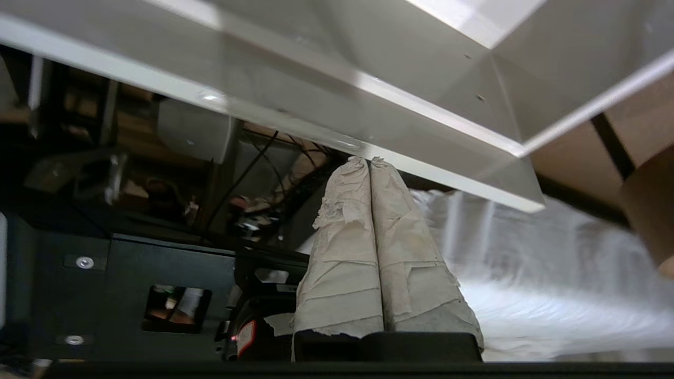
Checking: how far is the point at <463, 274> from my camera right now? In centimetres, please. Leave out the unit.
Answer:
72.8
